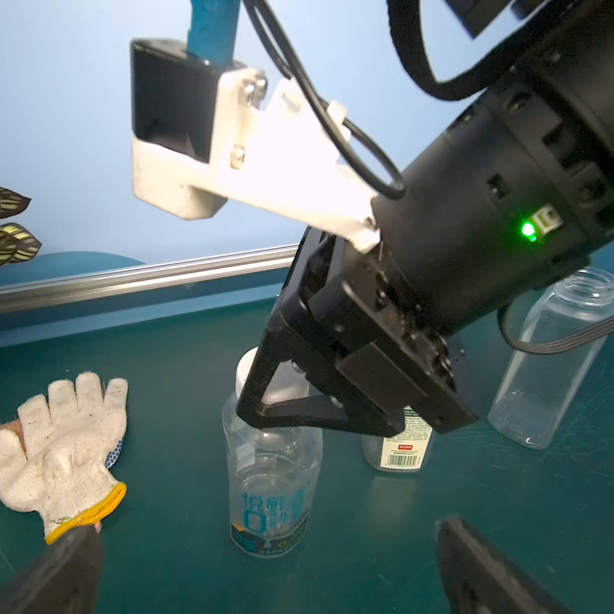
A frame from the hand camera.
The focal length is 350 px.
For an observer way out past the blue-labelled bottle at pixel (272, 478) and the barcode-labelled bottle at pixel (399, 449), facing the camera, which would be the foreground object, the blue-labelled bottle at pixel (272, 478) or the barcode-labelled bottle at pixel (399, 449)?

The barcode-labelled bottle.

After releasing the barcode-labelled bottle at pixel (399, 449), which way in the camera image should the wrist move to get to the blue-labelled bottle at pixel (272, 478), right or left?

Left.

With fake shallow focus locked on the nearest part of the scene, which of the barcode-labelled bottle at pixel (399, 449) or the blue-labelled bottle at pixel (272, 478) would look crisper?

The blue-labelled bottle.

Would pulling the barcode-labelled bottle at pixel (399, 449) toward the blue-labelled bottle at pixel (272, 478) mean dragging it to the right in the image?

No.

